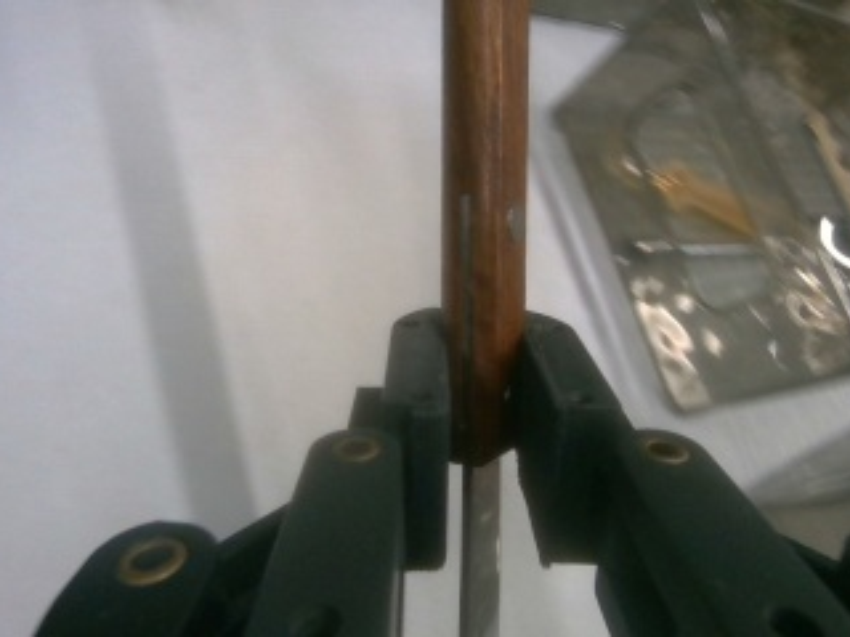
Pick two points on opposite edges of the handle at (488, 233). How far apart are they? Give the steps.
True size ≈ 1.2 cm
Edge pixels: (444, 233), (524, 233)
Apparent size = 524 - 444 = 80 px
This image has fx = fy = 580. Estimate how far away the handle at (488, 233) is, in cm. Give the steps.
Depth = focal length × true size / apparent size = 580 × 1.2 / 80 = 8.7 cm
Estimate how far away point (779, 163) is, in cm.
18.4
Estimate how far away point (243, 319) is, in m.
0.16
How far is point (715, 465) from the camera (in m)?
0.07
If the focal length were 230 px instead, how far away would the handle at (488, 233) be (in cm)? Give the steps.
Depth = focal length × true size / apparent size = 230 × 1.2 / 80 = 3.5 cm
